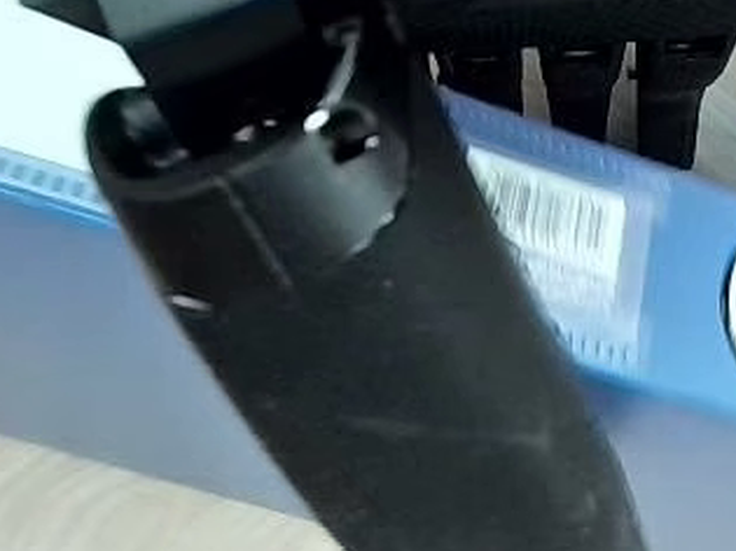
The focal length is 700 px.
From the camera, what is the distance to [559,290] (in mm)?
86

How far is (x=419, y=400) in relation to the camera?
0.208ft

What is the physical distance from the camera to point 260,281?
0.06 m

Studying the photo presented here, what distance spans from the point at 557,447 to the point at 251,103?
43mm

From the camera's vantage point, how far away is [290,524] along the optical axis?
264 mm

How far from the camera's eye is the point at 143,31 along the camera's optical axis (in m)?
0.06

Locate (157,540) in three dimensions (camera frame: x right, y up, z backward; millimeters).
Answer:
(-70, -89, -262)

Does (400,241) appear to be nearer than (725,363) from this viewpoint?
Yes

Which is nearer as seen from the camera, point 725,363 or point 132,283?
point 725,363

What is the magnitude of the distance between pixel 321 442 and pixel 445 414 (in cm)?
1.2

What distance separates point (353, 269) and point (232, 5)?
22 millimetres

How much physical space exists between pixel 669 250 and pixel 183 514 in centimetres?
22.1

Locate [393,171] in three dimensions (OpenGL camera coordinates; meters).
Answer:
(0.002, 0.008, -0.056)

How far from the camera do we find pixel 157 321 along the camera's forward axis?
0.417 ft

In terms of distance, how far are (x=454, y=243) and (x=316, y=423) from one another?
0.02 meters

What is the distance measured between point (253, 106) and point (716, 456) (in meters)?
0.08

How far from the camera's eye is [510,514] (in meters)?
0.07

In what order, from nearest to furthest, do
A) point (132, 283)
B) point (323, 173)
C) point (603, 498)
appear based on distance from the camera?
point (323, 173)
point (603, 498)
point (132, 283)

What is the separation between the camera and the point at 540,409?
6.7 cm

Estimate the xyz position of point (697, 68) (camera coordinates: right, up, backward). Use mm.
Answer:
(52, 33, -104)

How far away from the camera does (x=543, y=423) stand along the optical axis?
0.222 ft

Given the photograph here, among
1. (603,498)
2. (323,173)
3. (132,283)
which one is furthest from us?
(132,283)

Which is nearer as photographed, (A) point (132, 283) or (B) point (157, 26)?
(B) point (157, 26)
